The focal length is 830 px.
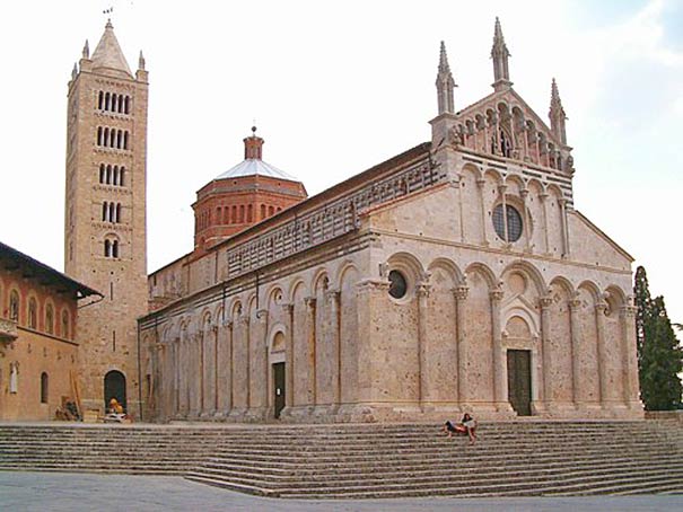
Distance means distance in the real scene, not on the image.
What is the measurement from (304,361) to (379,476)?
520 inches

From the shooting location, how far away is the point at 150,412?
47.3 m

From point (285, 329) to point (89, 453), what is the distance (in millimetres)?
11227

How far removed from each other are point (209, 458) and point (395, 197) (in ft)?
45.1

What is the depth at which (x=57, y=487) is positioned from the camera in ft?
58.4

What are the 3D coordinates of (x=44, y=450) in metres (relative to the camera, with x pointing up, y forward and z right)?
(-5.63, 23.95, -8.58)

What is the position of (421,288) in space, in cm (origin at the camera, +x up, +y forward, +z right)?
(-113, 2905, 281)

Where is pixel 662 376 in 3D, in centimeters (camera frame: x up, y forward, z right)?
(-655, 4512, 1746)

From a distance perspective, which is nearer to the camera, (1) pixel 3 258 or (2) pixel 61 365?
(1) pixel 3 258

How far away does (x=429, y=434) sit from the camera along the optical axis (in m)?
21.9

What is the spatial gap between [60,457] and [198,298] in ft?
63.0

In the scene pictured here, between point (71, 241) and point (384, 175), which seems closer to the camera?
point (384, 175)

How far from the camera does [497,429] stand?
23.3 metres

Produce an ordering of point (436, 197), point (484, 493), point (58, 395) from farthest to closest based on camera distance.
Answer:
point (58, 395) > point (436, 197) > point (484, 493)

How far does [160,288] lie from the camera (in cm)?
5759

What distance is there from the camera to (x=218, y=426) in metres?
25.6

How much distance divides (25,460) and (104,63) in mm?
33281

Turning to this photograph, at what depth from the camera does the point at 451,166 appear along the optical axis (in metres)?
30.9

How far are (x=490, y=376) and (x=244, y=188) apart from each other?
27446mm

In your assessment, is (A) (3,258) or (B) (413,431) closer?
(B) (413,431)

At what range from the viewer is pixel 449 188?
101ft

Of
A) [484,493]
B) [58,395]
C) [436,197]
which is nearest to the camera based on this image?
[484,493]

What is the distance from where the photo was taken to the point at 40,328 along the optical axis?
133ft
